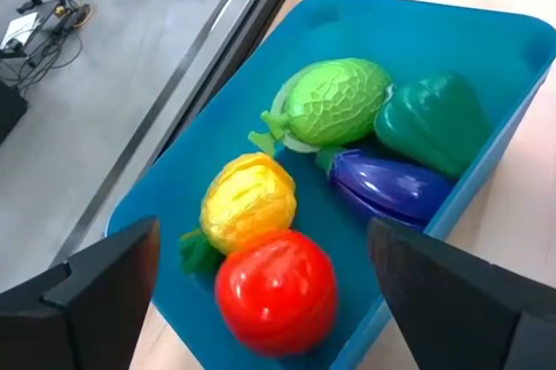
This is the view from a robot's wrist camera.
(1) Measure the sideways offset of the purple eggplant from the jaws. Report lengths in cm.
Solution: 6.6 cm to the right
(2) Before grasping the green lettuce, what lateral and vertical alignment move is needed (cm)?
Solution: 4.5 cm to the right; 2.0 cm up
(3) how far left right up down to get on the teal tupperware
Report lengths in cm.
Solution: 11.3 cm to the right; 4.4 cm up
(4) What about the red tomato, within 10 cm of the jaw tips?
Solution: yes
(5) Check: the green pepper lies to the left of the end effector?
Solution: no
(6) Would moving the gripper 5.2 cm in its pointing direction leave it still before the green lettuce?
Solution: yes
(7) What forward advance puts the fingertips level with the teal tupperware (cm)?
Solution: about 7.7 cm
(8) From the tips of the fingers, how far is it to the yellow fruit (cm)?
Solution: about 7.8 cm
